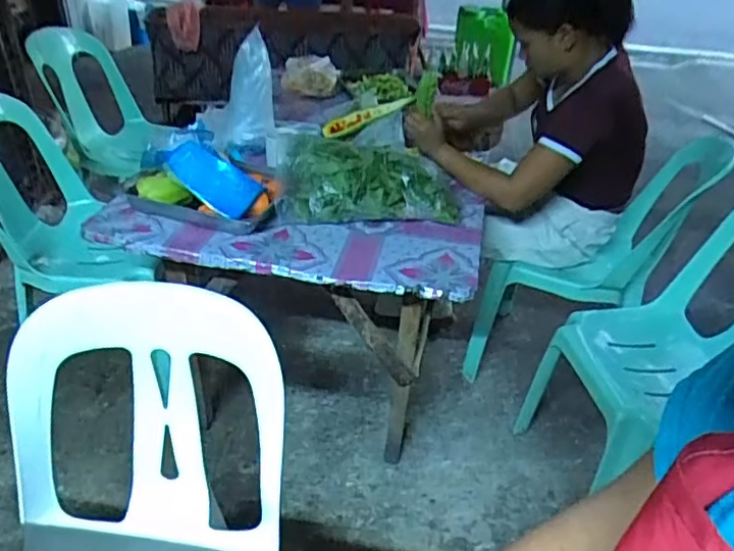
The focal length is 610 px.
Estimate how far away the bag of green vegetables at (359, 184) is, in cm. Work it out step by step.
Opposite edges: (281, 179), (449, 180)
True size: about 37.6 cm
Size in pixels = sqrt((449 - 281)^2 + (180 - 179)^2) = 168 px
Distance from the camera = focal length * true size / size in pixels = 610 * 37.6 / 168 = 136.5 cm
